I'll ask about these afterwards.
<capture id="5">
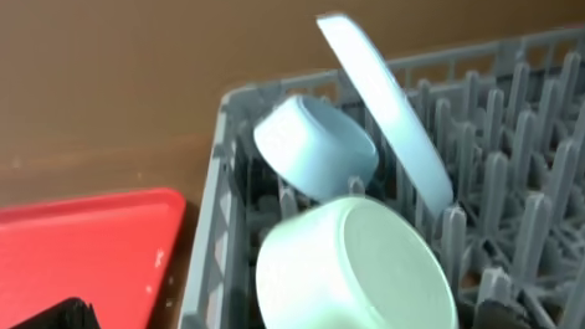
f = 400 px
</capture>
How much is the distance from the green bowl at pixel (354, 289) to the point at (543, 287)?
It's about 18.9 cm.
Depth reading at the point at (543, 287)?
Close to 29.0 cm.
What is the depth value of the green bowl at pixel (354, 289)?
The depth is 18.1 cm.
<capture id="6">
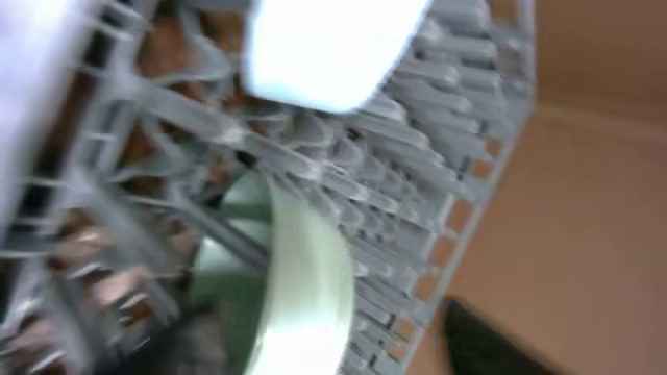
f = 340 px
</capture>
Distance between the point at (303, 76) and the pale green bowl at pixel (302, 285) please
About 8.5 cm apart.
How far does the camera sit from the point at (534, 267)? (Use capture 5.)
Depth: 27.8 cm.
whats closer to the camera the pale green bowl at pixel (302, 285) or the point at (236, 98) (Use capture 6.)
The pale green bowl at pixel (302, 285) is in front.
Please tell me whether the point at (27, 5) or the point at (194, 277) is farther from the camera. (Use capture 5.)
The point at (27, 5), by depth.
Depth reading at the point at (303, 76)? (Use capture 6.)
Roughly 13.3 cm from the viewpoint.
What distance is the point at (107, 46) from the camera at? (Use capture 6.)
Its depth is about 14.5 cm.
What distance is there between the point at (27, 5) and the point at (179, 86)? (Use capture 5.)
Close to 21.9 cm.
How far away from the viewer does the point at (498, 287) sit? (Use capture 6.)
Somewhere near 53.8 cm.
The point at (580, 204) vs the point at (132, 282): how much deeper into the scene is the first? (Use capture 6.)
My estimate is 31.3 cm.
